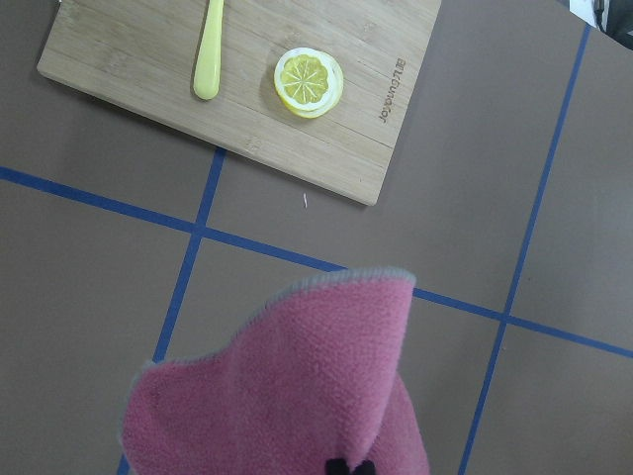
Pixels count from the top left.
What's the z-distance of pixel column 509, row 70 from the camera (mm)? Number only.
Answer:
558
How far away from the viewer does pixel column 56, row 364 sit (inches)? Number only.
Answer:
15.9
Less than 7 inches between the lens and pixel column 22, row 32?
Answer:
no
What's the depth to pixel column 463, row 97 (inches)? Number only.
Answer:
21.1
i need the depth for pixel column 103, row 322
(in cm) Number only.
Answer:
41.5
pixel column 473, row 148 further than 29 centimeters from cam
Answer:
yes
